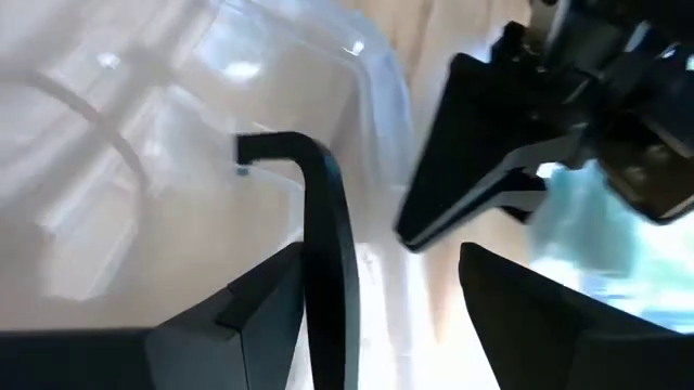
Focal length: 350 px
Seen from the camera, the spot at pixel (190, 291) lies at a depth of 4 inches.
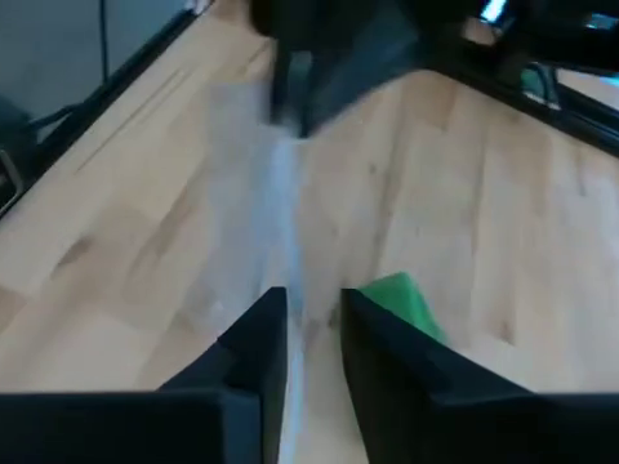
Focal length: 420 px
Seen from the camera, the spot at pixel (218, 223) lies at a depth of 13 inches.
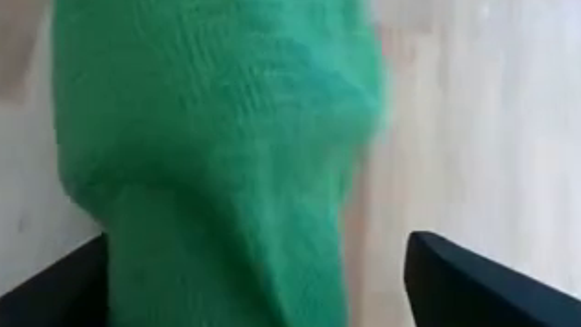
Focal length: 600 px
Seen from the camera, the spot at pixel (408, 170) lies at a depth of 5 inches.
